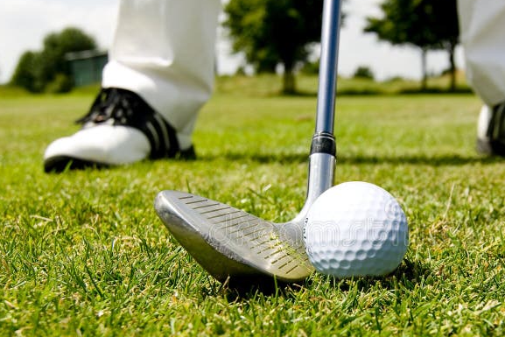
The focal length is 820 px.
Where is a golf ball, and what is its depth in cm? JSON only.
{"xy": [355, 231], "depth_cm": 34.0}
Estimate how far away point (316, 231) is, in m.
0.346
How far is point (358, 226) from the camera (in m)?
0.342
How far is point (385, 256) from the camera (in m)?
0.339
